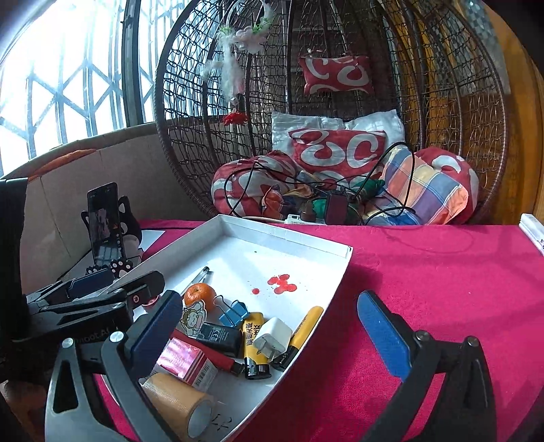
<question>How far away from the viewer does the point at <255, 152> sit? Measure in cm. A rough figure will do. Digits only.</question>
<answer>77</answer>
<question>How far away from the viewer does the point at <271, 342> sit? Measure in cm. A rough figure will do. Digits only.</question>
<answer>17</answer>
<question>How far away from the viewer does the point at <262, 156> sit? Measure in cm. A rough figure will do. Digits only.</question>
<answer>63</answer>
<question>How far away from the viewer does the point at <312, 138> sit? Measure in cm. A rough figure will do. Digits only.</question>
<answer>72</answer>
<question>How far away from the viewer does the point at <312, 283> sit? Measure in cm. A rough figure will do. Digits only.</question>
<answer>26</answer>
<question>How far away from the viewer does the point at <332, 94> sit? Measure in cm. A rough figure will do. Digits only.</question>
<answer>79</answer>
